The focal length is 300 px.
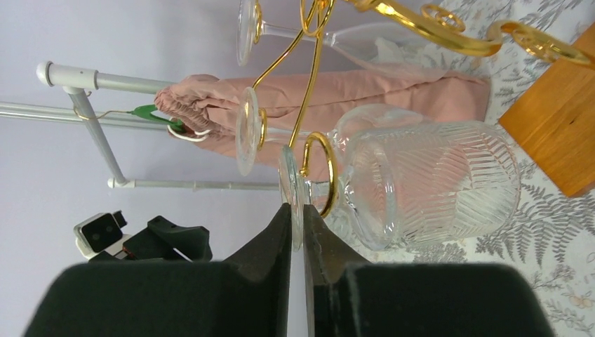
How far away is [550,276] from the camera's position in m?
0.333

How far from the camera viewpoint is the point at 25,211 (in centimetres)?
74.2

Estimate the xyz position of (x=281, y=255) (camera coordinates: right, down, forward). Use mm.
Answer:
(-5, 23, 84)

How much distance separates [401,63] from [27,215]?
0.914 meters

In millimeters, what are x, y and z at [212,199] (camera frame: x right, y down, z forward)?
(-265, 83, 914)

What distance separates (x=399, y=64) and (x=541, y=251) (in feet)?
0.879

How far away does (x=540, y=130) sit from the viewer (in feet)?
1.089

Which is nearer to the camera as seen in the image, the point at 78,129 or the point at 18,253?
the point at 18,253

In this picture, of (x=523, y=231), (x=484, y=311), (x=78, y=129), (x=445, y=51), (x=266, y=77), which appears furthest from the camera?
(x=78, y=129)

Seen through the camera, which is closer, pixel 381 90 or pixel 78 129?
pixel 381 90

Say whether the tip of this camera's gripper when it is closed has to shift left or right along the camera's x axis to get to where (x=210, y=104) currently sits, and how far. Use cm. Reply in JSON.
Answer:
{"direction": "left", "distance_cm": 10.6}

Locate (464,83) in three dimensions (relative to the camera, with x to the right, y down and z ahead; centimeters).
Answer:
(21.6, -11.7, 39.6)

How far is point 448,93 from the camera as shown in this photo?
40.5 centimetres

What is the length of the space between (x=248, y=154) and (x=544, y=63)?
0.362 meters

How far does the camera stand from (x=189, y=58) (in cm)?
64.9

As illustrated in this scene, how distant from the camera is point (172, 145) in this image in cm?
91.7

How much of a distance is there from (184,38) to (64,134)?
1.622 ft

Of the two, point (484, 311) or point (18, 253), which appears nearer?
point (484, 311)

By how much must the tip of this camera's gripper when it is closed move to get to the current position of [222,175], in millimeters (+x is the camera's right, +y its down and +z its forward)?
(-241, -6, 798)

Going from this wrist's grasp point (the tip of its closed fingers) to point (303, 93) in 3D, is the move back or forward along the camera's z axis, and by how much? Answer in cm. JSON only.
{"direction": "forward", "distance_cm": 19.3}

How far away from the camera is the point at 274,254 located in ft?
0.270

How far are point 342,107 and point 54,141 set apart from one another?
2.734ft

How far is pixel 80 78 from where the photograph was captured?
0.386 m

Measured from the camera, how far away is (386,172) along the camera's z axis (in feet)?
0.463

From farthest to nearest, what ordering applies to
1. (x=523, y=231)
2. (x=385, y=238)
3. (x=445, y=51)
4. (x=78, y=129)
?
(x=78, y=129) > (x=445, y=51) > (x=523, y=231) > (x=385, y=238)

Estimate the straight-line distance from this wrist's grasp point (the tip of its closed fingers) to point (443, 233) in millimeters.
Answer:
73

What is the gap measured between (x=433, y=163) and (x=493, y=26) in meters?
0.154
